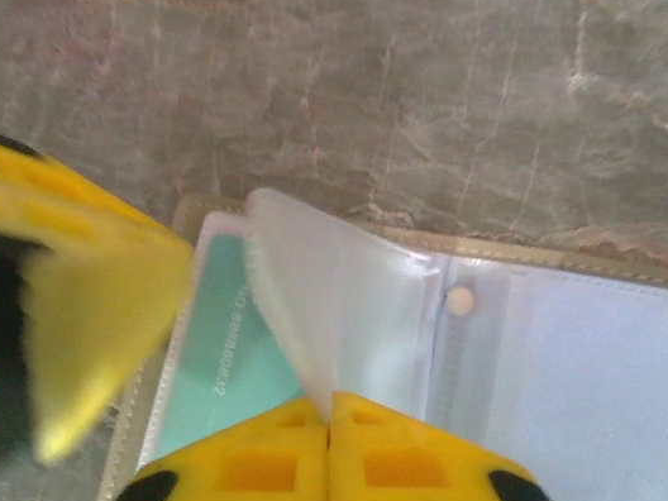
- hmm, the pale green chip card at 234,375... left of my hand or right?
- left
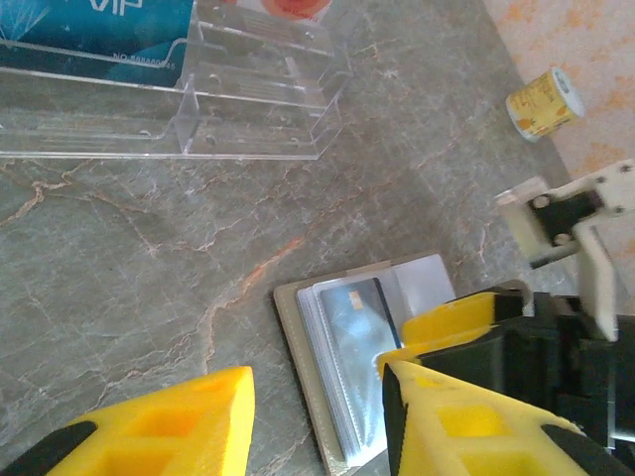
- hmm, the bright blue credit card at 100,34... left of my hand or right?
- left
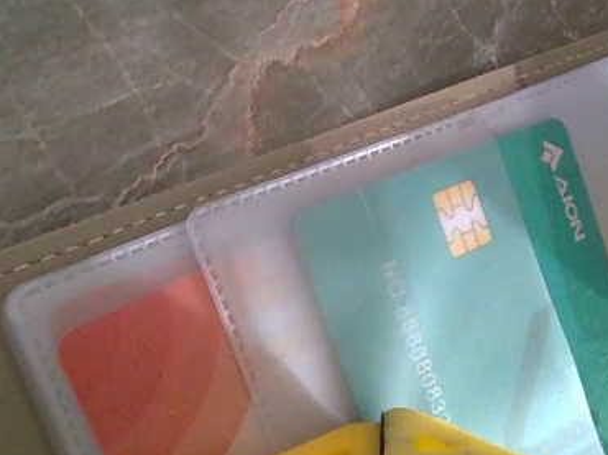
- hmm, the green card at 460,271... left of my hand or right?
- right
